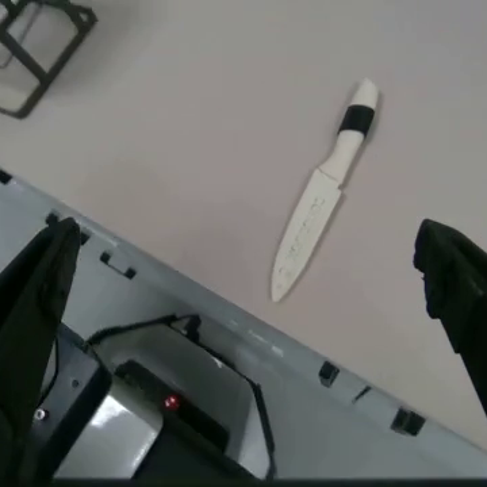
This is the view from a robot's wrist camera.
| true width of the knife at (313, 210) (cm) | 2.5 |
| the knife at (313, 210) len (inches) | 7.1 |
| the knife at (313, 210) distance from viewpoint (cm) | 32.4 |
